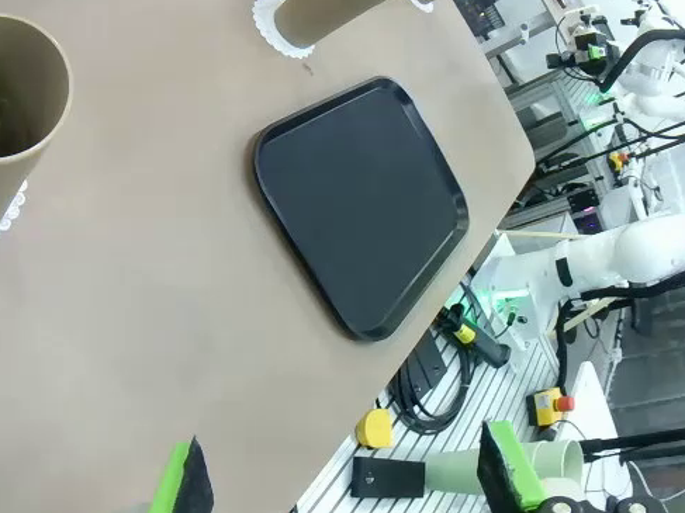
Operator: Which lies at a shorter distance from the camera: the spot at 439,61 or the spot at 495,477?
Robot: It's the spot at 495,477.
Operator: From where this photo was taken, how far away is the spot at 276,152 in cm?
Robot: 52.6 centimetres from the camera.
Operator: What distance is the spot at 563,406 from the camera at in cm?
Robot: Roughly 99.8 centimetres.
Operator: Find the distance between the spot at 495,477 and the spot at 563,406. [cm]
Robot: I get 101.6 centimetres.
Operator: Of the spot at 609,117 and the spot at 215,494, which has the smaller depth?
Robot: Closer: the spot at 215,494
